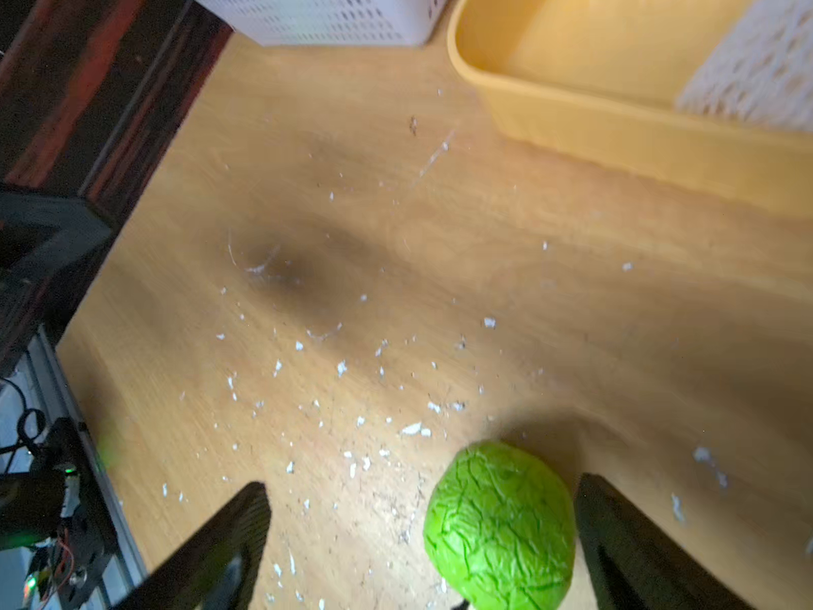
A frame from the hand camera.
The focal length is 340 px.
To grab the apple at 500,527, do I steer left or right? Right.
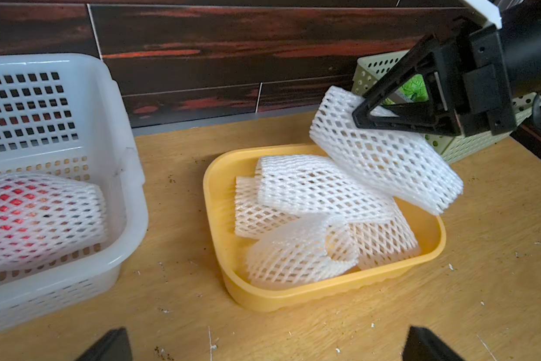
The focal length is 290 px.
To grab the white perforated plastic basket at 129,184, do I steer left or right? Left.
